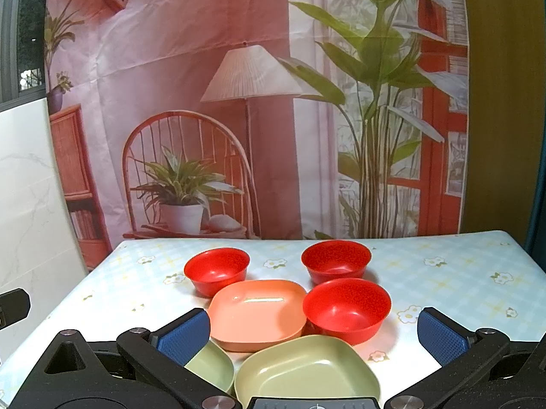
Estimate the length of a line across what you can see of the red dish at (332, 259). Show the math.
Real span ≈ 11.5 cm
Opposite edges: (304, 264), (371, 254)
Span in the image = √((371 − 304)² + (264 − 254)²) = 68 px
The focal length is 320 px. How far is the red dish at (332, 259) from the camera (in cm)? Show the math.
Depth = focal length × real span ÷ span in the image = 320 × 11.5 ÷ 68 = 54.1 cm
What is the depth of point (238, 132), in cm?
71.2
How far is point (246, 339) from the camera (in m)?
0.425
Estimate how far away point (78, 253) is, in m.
1.004
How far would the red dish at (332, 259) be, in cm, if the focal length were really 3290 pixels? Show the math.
Depth = focal length × real span ÷ span in the image = 3290 × 11.5 ÷ 68 = 556.4 cm
